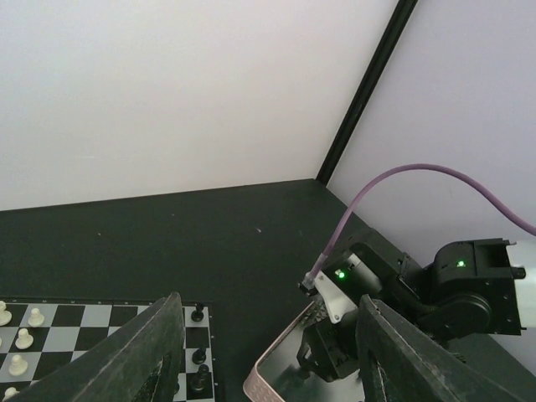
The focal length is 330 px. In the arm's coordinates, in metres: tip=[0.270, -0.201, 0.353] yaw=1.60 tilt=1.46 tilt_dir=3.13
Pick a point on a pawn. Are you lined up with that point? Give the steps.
Pawn: at (25, 339)
Where the gripper would land if lowered vertically: below the image
Gap right in the image ≈ -0.188 m
Gap up in the image ≈ 0.160 m
Image right, in the arm's axes = (cos(yaw), sin(yaw)) = (cos(1.60), sin(1.60)) = (-0.029, 1.000)
Image up, in the arm's axes = (-sin(yaw), cos(yaw)) = (-1.000, -0.029)
Move = gap right * image right + gap up * image up = -0.188 * (-0.029, 1.000) + 0.160 * (-1.000, -0.029) = (-0.155, -0.193) m
Target = tip + move = (0.270, -0.201) + (-0.155, -0.193) = (0.115, -0.394) m
Length of the move = sqrt((-0.155)^2 + (-0.193)^2) = 0.248 m
Lined up (within 0.02 m)? 0.248 >= 0.02, so no
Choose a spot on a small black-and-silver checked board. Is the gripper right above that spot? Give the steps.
Small black-and-silver checked board: at (75, 326)
Where the gripper would land if lowered vertically: below the image
Gap right in the image ≈ -0.150 m
Gap up in the image ≈ 0.190 m
Image right, in the arm's axes = (cos(yaw), sin(yaw)) = (cos(1.60), sin(1.60)) = (-0.029, 1.000)
Image up, in the arm's axes = (-sin(yaw), cos(yaw)) = (-1.000, -0.029)
Move = gap right * image right + gap up * image up = -0.150 * (-0.029, 1.000) + 0.190 * (-1.000, -0.029) = (-0.186, -0.156) m
Target = tip + move = (0.270, -0.201) + (-0.186, -0.156) = (0.084, -0.357) m
Length of the move = sqrt((-0.186)^2 + (-0.156)^2) = 0.243 m
Lined up (within 0.02 m)? 0.243 >= 0.02, so no
